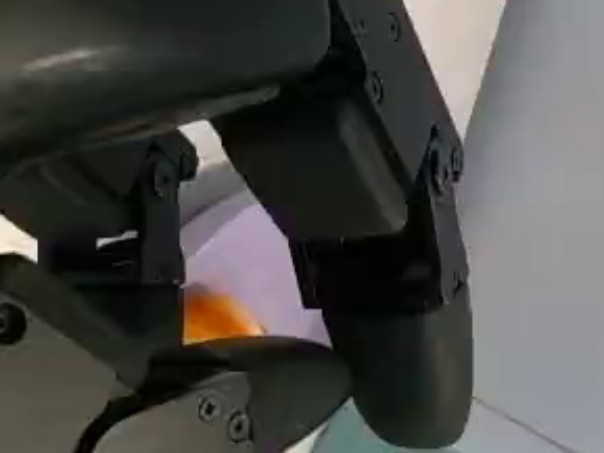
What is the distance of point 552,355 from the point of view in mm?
582

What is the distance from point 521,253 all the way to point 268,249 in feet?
0.870

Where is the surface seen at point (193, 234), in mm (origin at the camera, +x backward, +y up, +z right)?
(-284, -3, -37)

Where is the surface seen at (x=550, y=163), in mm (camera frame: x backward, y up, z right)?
(-543, 42, 165)

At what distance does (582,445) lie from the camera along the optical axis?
1.925ft

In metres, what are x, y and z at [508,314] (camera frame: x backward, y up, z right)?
(-0.595, -0.065, 0.151)

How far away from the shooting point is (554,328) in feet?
1.886

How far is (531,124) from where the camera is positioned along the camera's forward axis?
54.4cm

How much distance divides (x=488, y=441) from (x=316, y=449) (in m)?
0.162

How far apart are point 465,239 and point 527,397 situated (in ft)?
0.426

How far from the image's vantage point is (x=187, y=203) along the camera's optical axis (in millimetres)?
307

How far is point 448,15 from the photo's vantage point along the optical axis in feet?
1.484

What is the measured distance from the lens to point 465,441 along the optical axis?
0.651m

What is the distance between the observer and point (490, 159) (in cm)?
57.0

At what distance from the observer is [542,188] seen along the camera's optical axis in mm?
552
